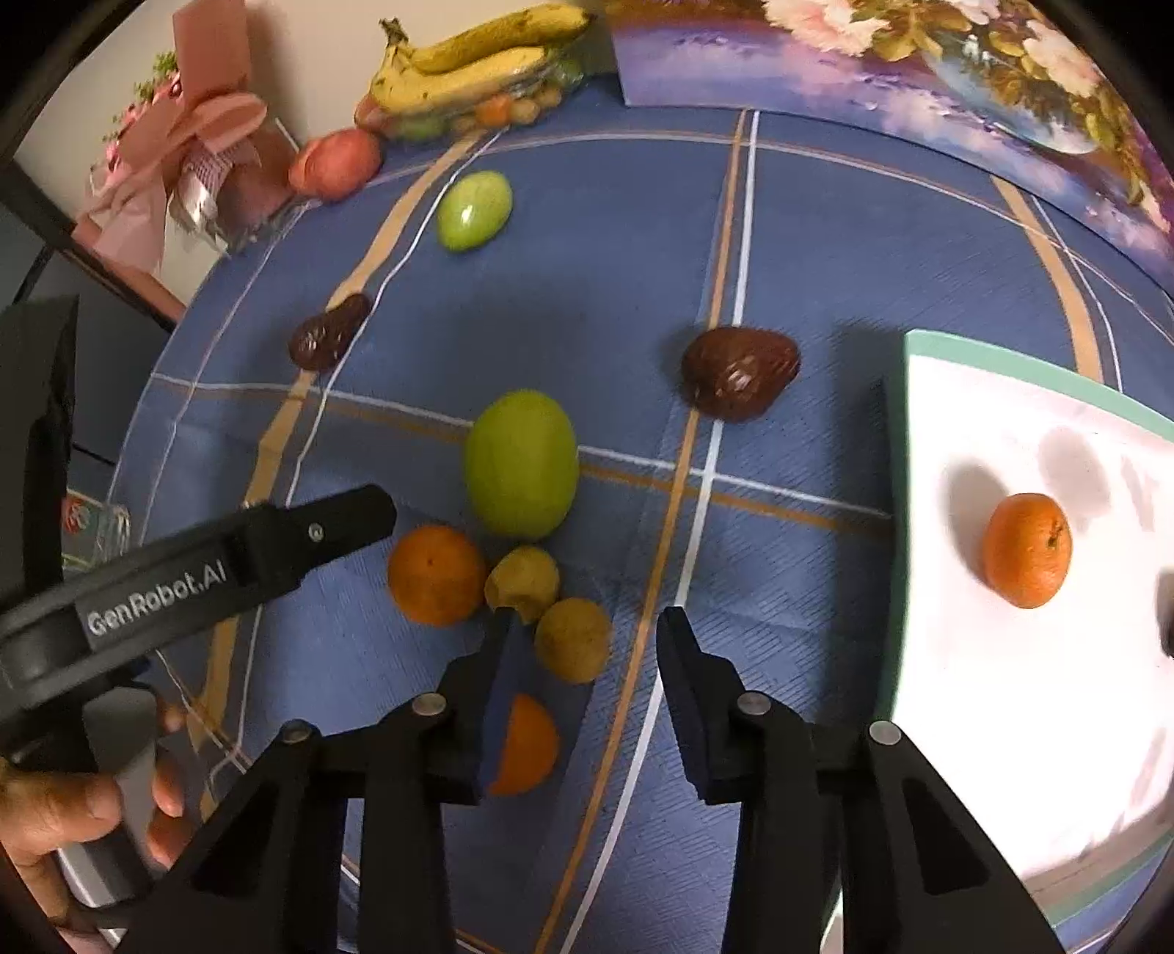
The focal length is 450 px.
Input: I'm curious, which is larger in real life, the small brownish-yellow round fruit near (572, 641) or the green fruit near (519, 448)?
Output: the green fruit
Input: Does the small brownish-yellow round fruit near (572, 641) need to move down or up in the image so that it reaches the green fruit near (519, 448)?
Output: up
Input: So if the green fruit near (519, 448) were to go to where the dark brown fruit near (735, 372) is, what's that move in the camera's left/right, up/down and forward/back? Give it in cm.
Output: right 6.7 centimetres, up 2.5 centimetres, back 0.2 centimetres
